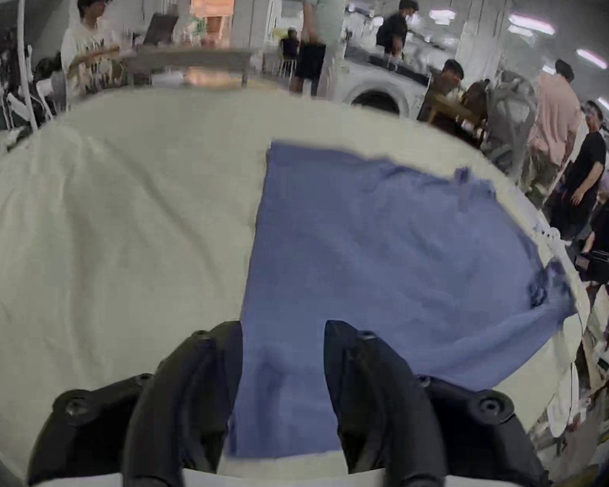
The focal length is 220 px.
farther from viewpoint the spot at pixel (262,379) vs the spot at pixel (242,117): the spot at pixel (242,117)
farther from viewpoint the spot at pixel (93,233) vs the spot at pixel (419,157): the spot at pixel (419,157)
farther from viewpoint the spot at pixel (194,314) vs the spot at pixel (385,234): the spot at pixel (385,234)
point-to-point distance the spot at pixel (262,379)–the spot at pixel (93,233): 24.1 centimeters
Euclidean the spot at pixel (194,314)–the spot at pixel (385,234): 24.6 centimeters
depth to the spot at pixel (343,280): 23.0 centimeters
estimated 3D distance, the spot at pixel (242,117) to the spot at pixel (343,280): 46.5 centimeters
